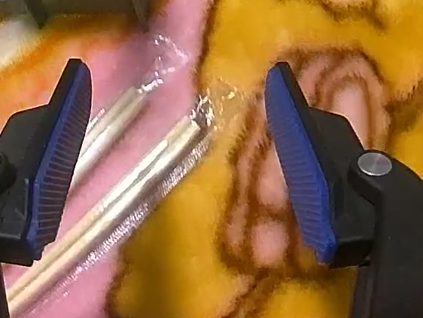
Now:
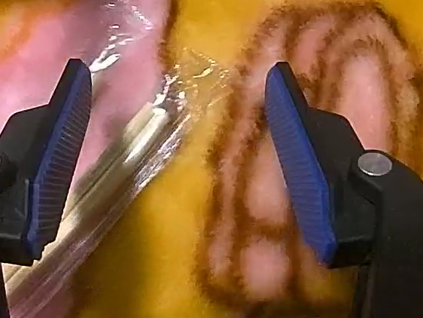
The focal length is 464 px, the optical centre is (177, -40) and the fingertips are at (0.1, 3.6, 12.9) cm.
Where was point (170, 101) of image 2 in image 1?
[201, 116]
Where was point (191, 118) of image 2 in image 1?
[217, 129]
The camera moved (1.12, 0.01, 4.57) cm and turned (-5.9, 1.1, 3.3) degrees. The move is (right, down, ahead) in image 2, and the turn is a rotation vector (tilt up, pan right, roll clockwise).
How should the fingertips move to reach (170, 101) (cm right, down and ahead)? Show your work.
In image 1: (201, 116)
Lens distortion: too large to triangulate
Estimated depth ≈ 13.7 cm
Right of the camera = (x - centre x) × depth / focal length = (170 - 177) × 13.7 / 464 = -0.2 cm
Down from the camera = (y - centre y) × depth / focal length = (101 - (-40)) × 13.7 / 464 = 4.2 cm
Offset = (right, down, depth) - fingertips = (-0.2, 4.2, 13.7) - (0.1, 3.6, 12.9) = (-0.3, 0.6, 0.8) cm
Between the fingers? maybe
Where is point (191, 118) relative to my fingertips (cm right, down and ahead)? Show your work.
In image 1: (217, 129)
Lens distortion: too large to triangulate
Estimated depth ≈ 13.1 cm
Right of the camera ≈ 0.4 cm
Down from the camera ≈ 4.7 cm
Offset = (right, down, depth) - fingertips = (0.4, 4.7, 13.1) - (0.1, 3.6, 12.9) = (0.3, 1.1, 0.2) cm
Between the fingers? maybe
